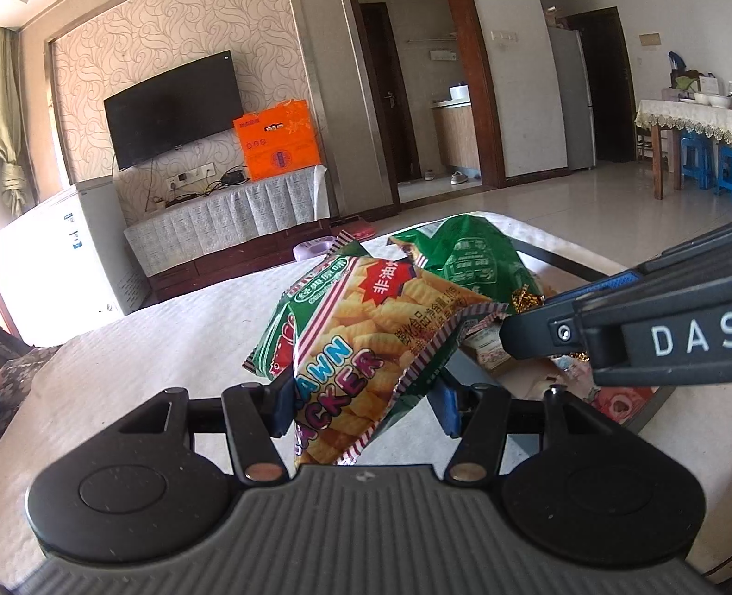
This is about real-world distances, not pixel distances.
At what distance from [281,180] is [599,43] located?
4512 mm

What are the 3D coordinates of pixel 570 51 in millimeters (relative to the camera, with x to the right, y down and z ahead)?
(2027, -2410, 2303)

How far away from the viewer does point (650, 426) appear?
0.17m

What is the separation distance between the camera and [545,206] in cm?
206.7

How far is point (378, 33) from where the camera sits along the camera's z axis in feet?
9.56

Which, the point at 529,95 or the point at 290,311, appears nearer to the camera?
the point at 290,311

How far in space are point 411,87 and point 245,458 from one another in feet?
13.08

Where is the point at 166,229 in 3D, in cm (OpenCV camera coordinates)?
(-111.7, -37.4, 167.7)

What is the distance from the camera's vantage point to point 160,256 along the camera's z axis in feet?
5.68

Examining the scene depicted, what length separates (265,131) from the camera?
1622 millimetres

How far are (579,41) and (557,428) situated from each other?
13.321 ft

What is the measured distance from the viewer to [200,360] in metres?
0.36

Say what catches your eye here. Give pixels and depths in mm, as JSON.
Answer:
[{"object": "green snack bag", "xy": [470, 262], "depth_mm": 245}, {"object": "white-covered bench", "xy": [136, 350], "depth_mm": 411}, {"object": "prawn cracker bag", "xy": [368, 336], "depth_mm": 125}, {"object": "dark-rimmed tray", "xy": [567, 269], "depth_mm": 309}]

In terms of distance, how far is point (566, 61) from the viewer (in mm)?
2341

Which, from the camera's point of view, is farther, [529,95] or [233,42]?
[529,95]

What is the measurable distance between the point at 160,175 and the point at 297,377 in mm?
2366

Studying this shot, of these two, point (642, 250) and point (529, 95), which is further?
point (529, 95)

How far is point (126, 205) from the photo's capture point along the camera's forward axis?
74.26 inches
